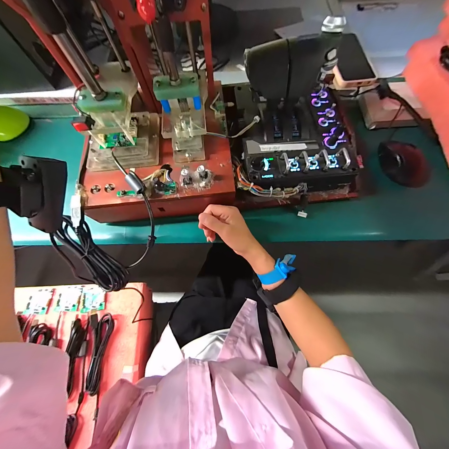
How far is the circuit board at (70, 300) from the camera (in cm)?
47.5
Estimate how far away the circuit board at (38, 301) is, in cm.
48.0
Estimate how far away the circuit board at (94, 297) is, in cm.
47.4
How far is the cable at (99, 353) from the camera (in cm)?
42.8
